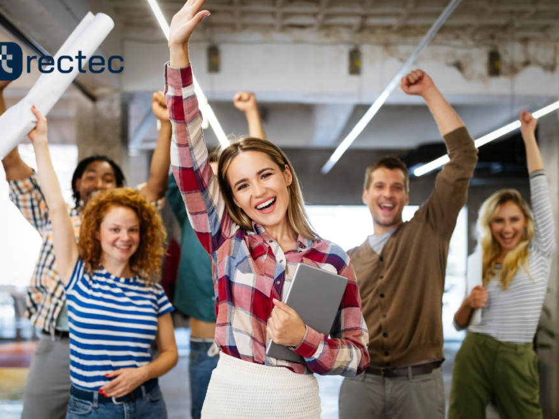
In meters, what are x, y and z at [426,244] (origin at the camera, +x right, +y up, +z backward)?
(0.70, -0.16, -2.07)

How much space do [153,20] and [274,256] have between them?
111 inches

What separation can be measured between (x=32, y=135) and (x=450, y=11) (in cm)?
237

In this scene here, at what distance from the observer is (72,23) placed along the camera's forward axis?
2786mm

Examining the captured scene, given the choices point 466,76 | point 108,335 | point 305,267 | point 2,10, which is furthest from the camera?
point 466,76

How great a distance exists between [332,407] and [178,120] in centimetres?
385

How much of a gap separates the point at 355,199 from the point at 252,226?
356 cm

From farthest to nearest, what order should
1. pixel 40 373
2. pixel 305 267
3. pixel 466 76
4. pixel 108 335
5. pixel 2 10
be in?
pixel 466 76, pixel 2 10, pixel 40 373, pixel 108 335, pixel 305 267

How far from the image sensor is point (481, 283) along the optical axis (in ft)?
8.78

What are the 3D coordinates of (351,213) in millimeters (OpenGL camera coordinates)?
(593, -32, -3606)

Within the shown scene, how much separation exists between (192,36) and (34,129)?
2.33 m

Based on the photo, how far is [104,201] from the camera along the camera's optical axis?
186cm

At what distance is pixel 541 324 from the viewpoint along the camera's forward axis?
4354 mm

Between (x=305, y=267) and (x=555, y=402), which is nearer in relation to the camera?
(x=305, y=267)

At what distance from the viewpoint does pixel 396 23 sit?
393 cm

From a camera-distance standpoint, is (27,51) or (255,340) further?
(27,51)

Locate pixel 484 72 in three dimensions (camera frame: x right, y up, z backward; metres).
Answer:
(1.98, 1.33, -4.24)

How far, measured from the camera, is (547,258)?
8.85ft

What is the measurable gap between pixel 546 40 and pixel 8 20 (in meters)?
4.46

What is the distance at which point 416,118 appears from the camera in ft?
17.2

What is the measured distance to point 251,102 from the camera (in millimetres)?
2195

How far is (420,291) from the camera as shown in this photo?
2040 millimetres

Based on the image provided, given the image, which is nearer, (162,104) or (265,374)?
(265,374)
